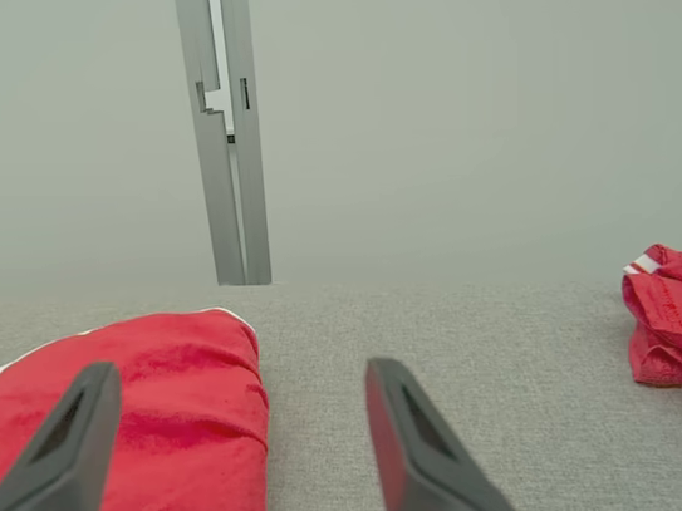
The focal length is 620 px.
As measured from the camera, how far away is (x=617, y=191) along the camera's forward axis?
0.79m

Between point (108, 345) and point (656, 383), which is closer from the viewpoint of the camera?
point (108, 345)

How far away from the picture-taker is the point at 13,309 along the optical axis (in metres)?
0.48

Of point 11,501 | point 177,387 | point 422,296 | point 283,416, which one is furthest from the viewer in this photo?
point 422,296

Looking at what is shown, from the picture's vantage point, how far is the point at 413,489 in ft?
0.27

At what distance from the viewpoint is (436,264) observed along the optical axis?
83.3 cm

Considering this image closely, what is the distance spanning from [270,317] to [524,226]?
45.3cm

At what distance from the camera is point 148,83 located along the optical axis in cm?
75.8

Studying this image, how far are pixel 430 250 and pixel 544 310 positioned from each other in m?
0.37

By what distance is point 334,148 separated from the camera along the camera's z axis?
78.1cm

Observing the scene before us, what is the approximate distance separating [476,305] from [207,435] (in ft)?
0.84

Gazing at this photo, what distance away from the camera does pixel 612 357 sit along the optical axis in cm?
39.0

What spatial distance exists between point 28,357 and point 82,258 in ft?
1.87

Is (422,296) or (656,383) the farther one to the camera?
(422,296)

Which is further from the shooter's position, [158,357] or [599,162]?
[599,162]

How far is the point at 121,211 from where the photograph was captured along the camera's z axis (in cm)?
82.0

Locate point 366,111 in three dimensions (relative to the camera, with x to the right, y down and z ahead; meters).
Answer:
(0.026, -0.165, 0.764)

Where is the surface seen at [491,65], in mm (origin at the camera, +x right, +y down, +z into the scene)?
(159, -203, 744)

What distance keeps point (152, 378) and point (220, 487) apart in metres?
0.07

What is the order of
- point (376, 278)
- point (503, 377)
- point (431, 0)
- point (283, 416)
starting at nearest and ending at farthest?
point (283, 416)
point (503, 377)
point (431, 0)
point (376, 278)

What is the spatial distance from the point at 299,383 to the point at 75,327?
19.7cm

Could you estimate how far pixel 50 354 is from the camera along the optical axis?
31.0 centimetres

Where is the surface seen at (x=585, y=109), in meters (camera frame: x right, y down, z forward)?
(0.261, -0.155, 0.759)
